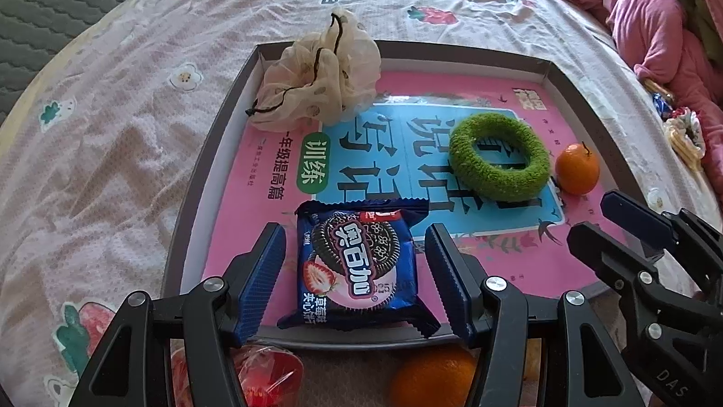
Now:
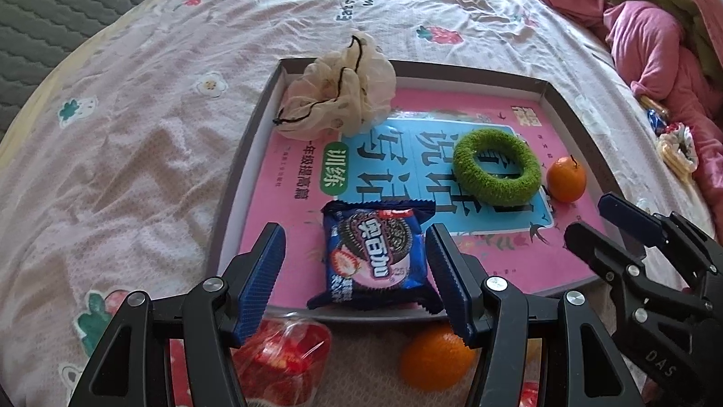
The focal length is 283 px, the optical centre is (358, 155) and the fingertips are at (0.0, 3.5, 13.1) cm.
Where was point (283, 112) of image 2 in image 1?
[258, 101]
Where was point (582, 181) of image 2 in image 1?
[595, 170]
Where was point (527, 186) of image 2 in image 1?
[535, 178]
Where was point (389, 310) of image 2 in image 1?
[373, 330]
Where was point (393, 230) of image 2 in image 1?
[377, 236]
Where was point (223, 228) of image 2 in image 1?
[186, 236]
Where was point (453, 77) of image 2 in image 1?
[448, 57]
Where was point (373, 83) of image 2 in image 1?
[356, 64]
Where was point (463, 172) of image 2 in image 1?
[461, 163]
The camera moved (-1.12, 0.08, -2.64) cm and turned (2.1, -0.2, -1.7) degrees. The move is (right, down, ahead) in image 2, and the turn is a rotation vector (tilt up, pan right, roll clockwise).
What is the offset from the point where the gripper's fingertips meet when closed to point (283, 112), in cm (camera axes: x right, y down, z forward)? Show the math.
Match in image 1: (258, 101)
Lens distortion: too large to triangulate
Depth by eye ≈ 22.1 cm
Right of the camera ≈ -6.0 cm
Down from the camera ≈ -3.5 cm
Offset = (right, down, depth) − fingertips = (-6.0, -3.5, 22.1) − (0.0, 3.5, 13.1) = (-6.0, -7.0, 9.0) cm
If I closed now, would that point be between the fingertips? no
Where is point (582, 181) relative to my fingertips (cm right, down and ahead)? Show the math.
Match in image 1: (595, 170)
Lens distortion: too large to triangulate
Depth by eye ≈ 17.5 cm
Right of the camera ≈ 18.3 cm
Down from the camera ≈ 2.2 cm
Offset = (right, down, depth) − fingertips = (18.3, 2.2, 17.5) − (0.0, 3.5, 13.1) = (18.3, -1.3, 4.4) cm
If I closed now, would that point be between the fingertips? no
